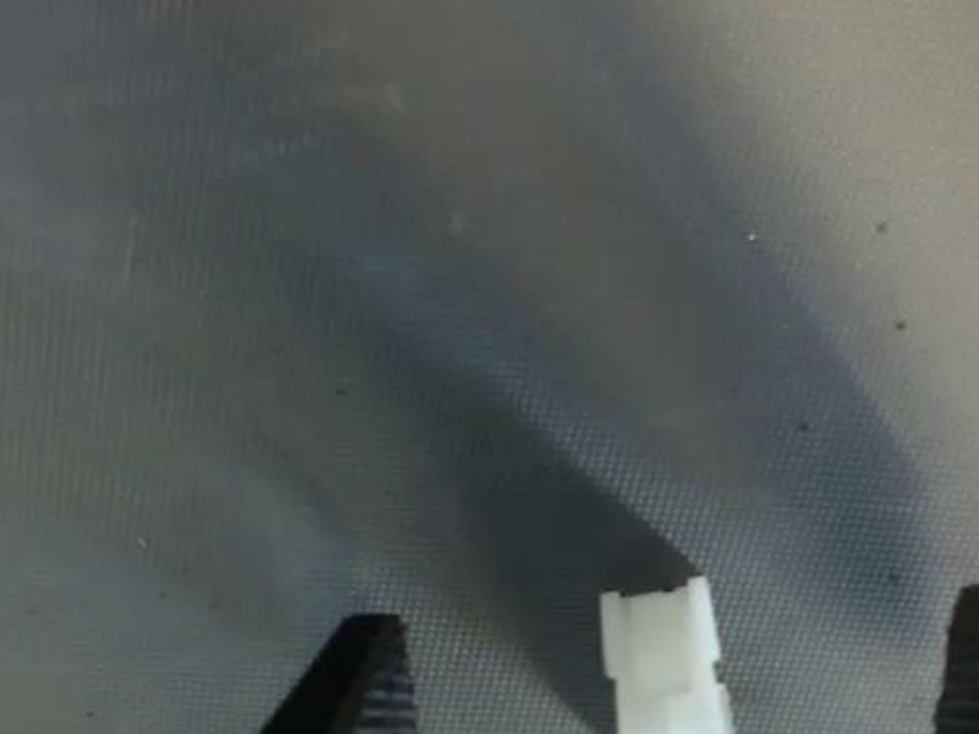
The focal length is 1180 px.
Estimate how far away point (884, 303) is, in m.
0.114
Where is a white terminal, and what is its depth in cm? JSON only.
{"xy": [677, 727], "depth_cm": 11.0}
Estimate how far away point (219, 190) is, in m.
0.108
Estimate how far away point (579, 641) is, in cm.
12.8
